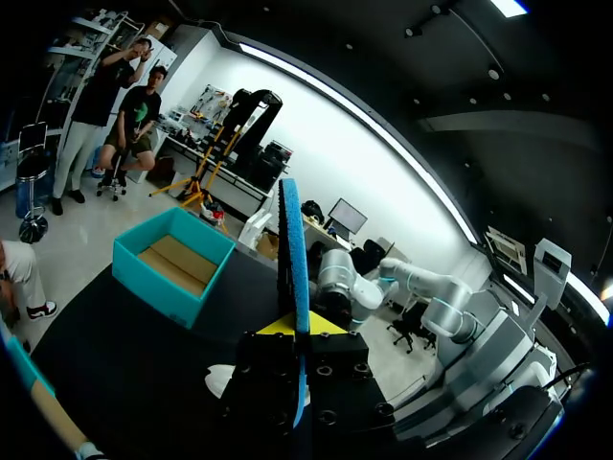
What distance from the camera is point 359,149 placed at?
304.2 centimetres

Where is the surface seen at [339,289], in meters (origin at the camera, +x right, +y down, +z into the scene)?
(0.080, 0.128, 0.455)

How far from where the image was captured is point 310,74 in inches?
83.16

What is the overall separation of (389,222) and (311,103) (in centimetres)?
247.5

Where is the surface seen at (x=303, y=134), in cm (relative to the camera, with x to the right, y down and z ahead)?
(-2.8, -156.6, 289.6)

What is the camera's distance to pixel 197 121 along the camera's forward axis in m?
2.594

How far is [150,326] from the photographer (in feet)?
1.237

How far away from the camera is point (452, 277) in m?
0.497

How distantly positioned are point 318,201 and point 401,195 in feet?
5.117

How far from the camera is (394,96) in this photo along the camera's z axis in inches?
92.85

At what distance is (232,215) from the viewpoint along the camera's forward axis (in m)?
3.269

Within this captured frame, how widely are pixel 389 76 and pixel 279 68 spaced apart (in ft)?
5.774

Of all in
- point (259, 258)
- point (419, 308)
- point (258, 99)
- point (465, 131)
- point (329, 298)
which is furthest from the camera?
point (419, 308)

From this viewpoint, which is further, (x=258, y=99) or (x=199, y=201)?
(x=199, y=201)

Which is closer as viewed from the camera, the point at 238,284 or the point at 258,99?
the point at 238,284

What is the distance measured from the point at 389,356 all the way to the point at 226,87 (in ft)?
15.891

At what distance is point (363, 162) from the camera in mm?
3120

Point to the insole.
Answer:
[292, 249]
